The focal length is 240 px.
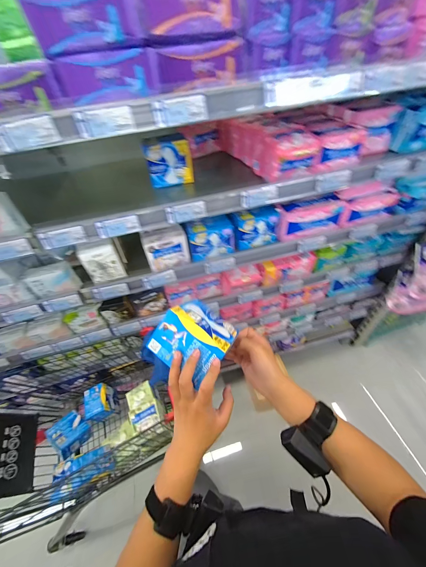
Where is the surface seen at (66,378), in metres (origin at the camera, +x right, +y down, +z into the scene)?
(-0.568, 0.371, 0.920)

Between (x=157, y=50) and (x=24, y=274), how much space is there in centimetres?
60.2

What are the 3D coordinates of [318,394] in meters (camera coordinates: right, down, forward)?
(0.758, 0.794, 1.696)

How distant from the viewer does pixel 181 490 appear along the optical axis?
323 mm

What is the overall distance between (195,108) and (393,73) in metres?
0.421

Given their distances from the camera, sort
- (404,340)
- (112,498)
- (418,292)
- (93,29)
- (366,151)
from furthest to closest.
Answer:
(404,340), (112,498), (418,292), (366,151), (93,29)

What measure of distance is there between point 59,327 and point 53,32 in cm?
73.2

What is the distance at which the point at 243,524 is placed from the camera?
387 mm

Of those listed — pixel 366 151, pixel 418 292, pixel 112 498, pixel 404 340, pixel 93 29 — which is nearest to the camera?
pixel 93 29

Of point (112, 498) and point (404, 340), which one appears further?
point (404, 340)

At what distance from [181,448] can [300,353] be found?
1531mm

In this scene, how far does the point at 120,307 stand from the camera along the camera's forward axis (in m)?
0.796

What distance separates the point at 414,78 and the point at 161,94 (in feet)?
1.725

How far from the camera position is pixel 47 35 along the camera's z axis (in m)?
0.345

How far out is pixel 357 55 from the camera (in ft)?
1.478

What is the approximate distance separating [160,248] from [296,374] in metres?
1.513

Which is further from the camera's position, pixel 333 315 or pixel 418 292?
pixel 333 315

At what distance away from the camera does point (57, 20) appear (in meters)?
0.336

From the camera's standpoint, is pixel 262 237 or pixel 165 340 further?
pixel 262 237

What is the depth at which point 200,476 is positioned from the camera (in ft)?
3.501

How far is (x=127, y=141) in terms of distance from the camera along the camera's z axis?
0.902 m

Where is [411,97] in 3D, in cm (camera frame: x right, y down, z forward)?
(57.6, -53.9, 68.6)

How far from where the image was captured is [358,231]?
812 mm
